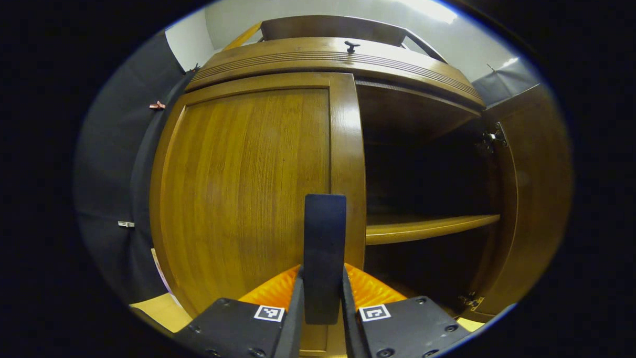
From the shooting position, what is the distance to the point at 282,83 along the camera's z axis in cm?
16.7

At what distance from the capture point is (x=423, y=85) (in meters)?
0.18

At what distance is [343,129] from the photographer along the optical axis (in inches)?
6.08

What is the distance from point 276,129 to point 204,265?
7.44 inches

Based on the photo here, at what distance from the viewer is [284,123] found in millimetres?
158

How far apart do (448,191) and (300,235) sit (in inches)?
14.87

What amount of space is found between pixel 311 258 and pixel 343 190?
0.232ft

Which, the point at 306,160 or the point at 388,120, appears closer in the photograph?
the point at 306,160

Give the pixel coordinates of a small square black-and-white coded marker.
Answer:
[269, 313]

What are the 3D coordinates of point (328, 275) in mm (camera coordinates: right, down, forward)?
(7, 76, 98)

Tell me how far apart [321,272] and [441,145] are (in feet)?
1.43

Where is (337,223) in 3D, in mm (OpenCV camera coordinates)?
(13, 33, 104)

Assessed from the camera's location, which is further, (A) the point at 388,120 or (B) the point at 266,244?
(A) the point at 388,120

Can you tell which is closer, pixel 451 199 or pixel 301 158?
pixel 301 158

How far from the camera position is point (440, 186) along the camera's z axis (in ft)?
1.16

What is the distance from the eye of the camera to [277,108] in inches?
6.37

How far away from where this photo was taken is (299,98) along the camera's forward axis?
163mm

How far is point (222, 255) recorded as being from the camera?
13.6 centimetres
